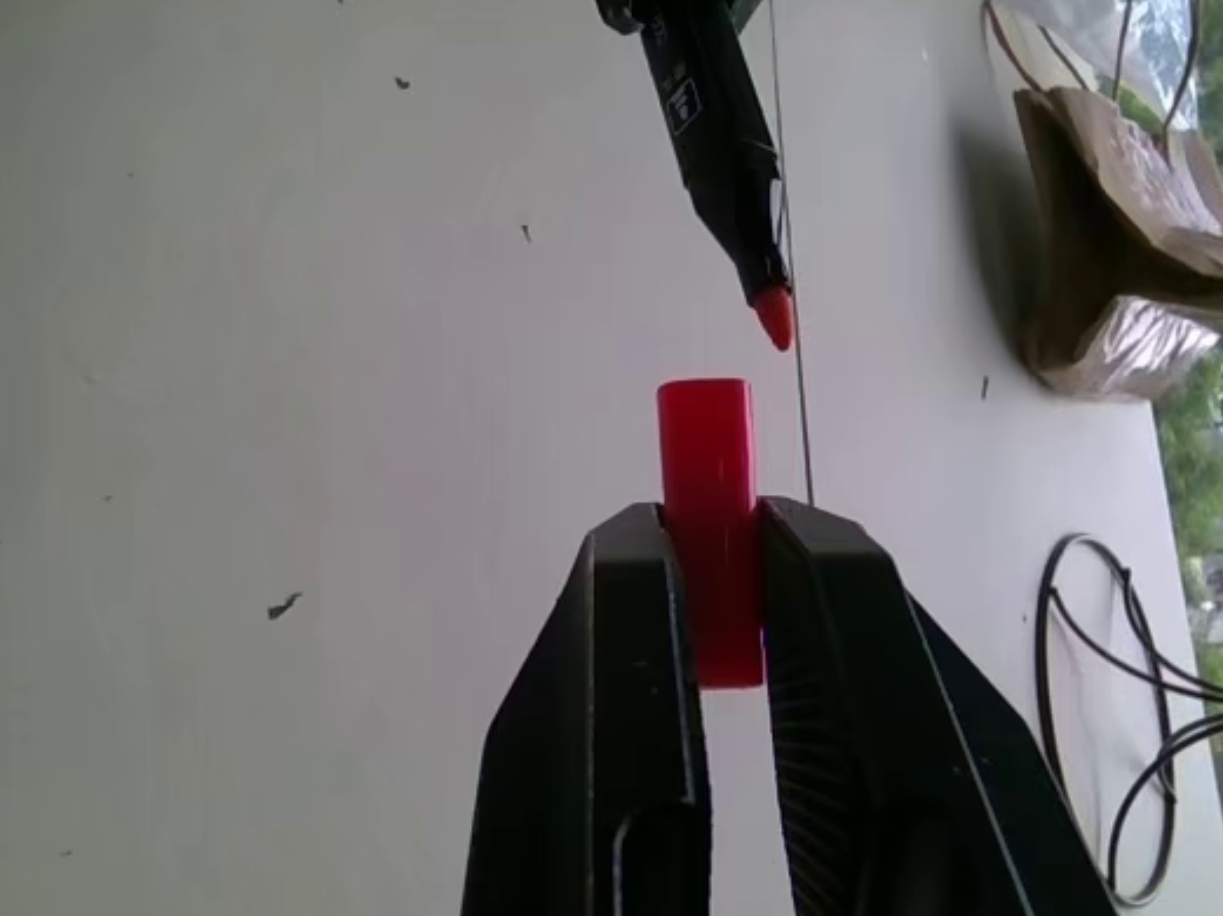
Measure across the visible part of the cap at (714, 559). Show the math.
True size: about 3.4 cm
Edges: (703, 380), (722, 689)
Size in pixels = sqrt((722 - 703)^2 + (689 - 380)^2) = 310 px
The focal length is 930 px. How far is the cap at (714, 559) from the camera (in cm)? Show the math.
Distance from the camera = focal length * true size / size in pixels = 930 * 3.4 / 310 = 10.2 cm
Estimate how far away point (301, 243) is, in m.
0.18
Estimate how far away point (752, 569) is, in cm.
9.7
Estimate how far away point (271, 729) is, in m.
0.16
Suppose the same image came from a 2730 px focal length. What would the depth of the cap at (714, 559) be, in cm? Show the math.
Distance from the camera = focal length * true size / size in pixels = 2730 * 3.4 / 310 = 29.9 cm
